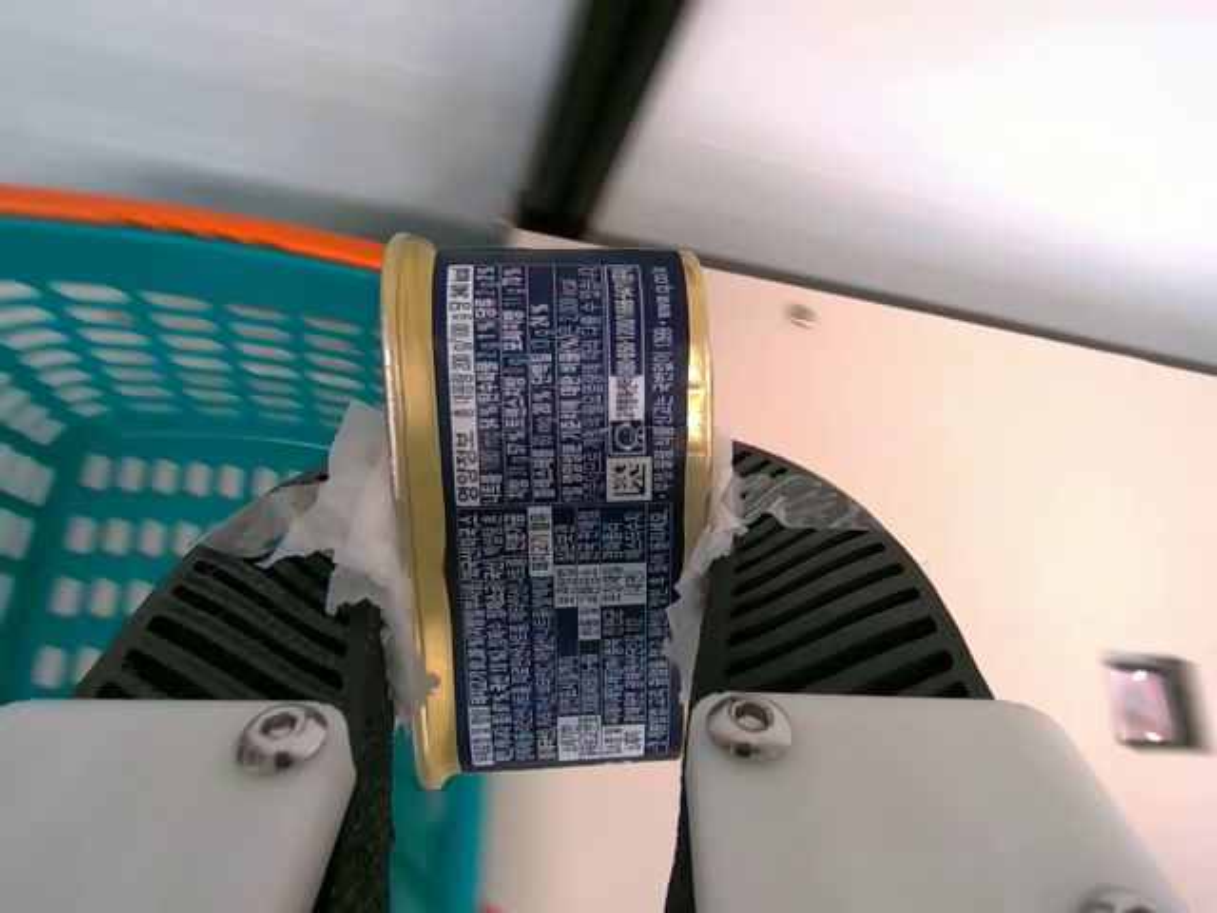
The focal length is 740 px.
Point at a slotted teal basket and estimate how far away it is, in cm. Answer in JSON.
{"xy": [187, 350], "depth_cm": 36.3}
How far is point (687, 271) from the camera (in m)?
0.106
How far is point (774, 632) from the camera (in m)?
0.088
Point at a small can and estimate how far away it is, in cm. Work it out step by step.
Location: (546, 371)
Edges: (540, 251), (570, 763)
Size in pixels = √((570 − 540)² + (763 − 251)²) = 513 px
Actual size ≈ 7.9 cm
Depth = focal length × actual size / size in pixels = 740 × 7.9 / 513 = 11.4 cm
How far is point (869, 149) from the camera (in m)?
0.398
